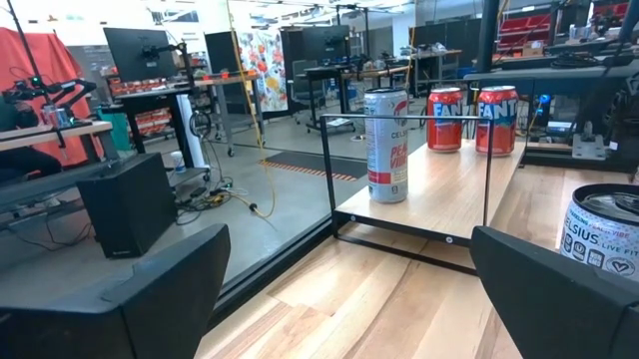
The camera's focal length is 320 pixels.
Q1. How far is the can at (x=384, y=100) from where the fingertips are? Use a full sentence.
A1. From the fingertips, the distance to the can at (x=384, y=100) comes to 334 millimeters.

